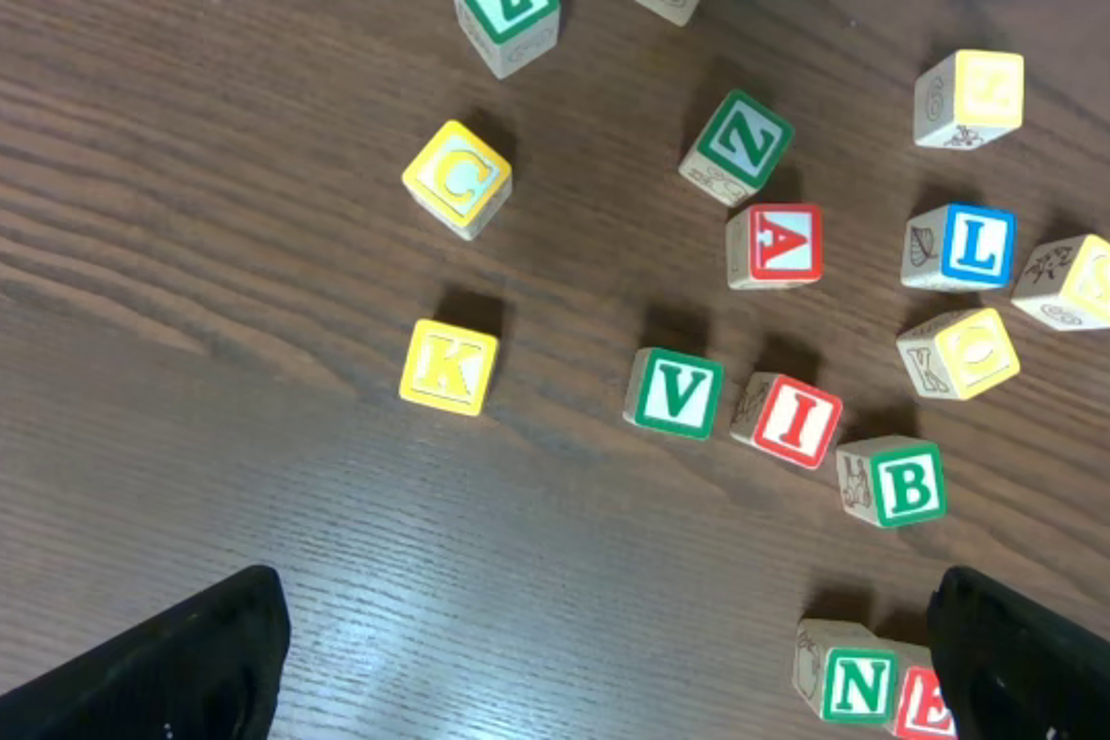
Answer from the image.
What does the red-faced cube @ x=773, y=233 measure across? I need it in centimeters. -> About 3.7cm.
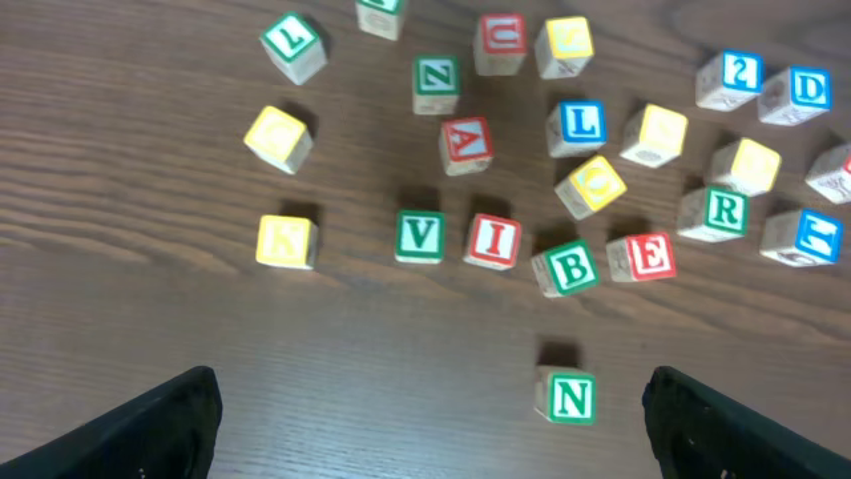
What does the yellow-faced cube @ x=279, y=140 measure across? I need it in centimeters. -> About 4.0cm.
